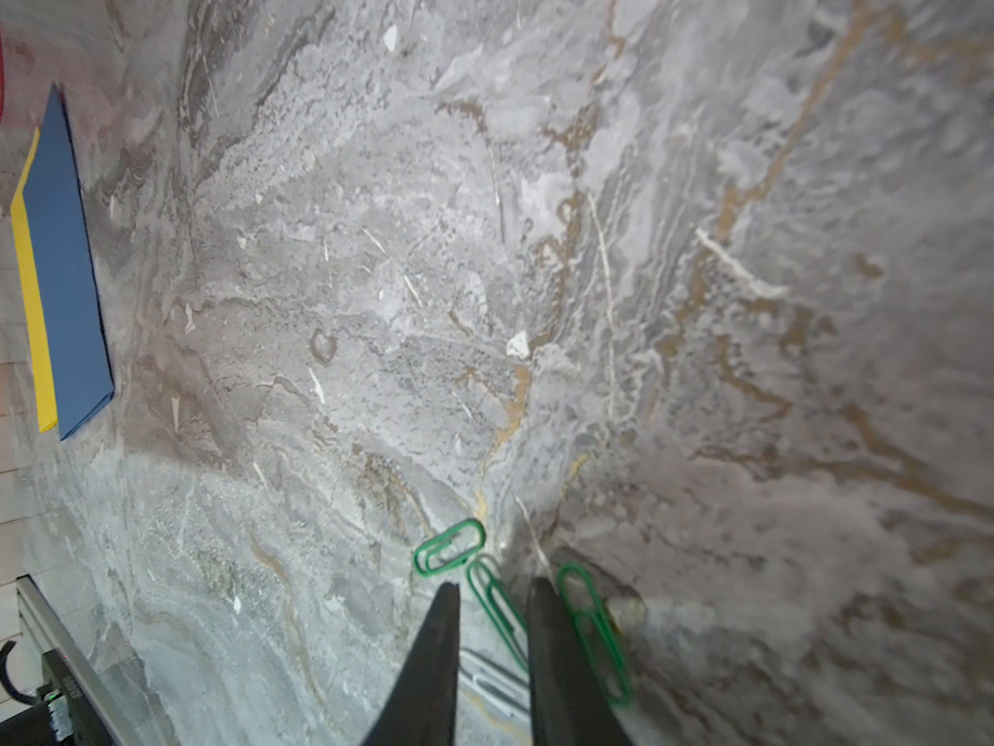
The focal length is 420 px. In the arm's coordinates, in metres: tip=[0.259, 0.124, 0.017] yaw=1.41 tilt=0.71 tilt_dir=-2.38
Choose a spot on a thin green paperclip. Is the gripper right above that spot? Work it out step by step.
Thin green paperclip: at (494, 594)
Where the gripper would land: (519, 588)
Offset right in the image ~ -0.007 m
Offset up in the image ~ -0.004 m
Image right, in the arm's axes = (cos(yaw), sin(yaw)) = (cos(1.41), sin(1.41)) = (0.160, 0.987)
Image up, in the arm's axes = (-sin(yaw), cos(yaw)) = (-0.987, 0.160)
Move = offset right * image right + offset up * image up = -0.007 * (0.160, 0.987) + (-0.004) * (-0.987, 0.160) = (0.003, -0.008) m
New position = tip + move = (0.259, 0.124) + (0.003, -0.008) = (0.262, 0.116) m
Length of the move = sqrt(0.003**2 + (-0.008)**2) = 0.009 m
Lined up (within 0.02 m)? 0.009 < 0.02, so yes
